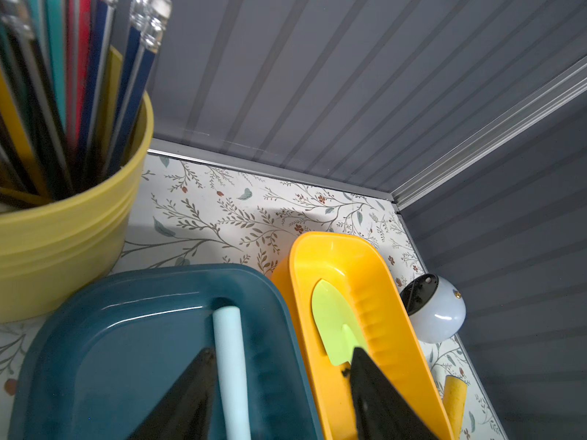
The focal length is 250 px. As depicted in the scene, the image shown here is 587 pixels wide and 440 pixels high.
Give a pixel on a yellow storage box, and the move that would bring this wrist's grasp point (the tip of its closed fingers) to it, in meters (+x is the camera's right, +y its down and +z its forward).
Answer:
(310,248), offset (0.024, -0.019, 0.205)

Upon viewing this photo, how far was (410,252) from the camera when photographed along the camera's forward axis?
1.736ft

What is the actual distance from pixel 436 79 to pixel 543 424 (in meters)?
0.578

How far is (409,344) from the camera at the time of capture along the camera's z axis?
0.968ft

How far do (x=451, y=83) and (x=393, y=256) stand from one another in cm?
28.0

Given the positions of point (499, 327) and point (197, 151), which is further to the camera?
point (499, 327)

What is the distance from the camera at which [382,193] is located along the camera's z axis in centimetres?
61.9

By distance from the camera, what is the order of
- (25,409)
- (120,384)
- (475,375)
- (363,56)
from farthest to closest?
(475,375)
(363,56)
(120,384)
(25,409)

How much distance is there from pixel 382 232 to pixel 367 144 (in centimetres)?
16.2

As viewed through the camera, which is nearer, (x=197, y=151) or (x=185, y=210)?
(x=185, y=210)

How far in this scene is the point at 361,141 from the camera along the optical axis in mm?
449

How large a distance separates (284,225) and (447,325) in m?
0.240

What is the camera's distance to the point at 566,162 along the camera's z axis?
44.7 cm

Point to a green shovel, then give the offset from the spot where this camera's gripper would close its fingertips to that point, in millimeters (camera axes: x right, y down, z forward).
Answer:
[333, 327], offset (52, 70, 203)

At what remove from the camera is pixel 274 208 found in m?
0.356

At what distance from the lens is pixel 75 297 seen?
0.135 metres

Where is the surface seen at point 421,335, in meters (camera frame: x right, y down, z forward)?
(0.168, 0.142, 0.335)

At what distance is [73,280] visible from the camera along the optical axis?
0.123 m

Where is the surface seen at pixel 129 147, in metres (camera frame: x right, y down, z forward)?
(-0.090, -0.037, 0.131)

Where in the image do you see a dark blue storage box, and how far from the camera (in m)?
(120, 343), 0.183 m
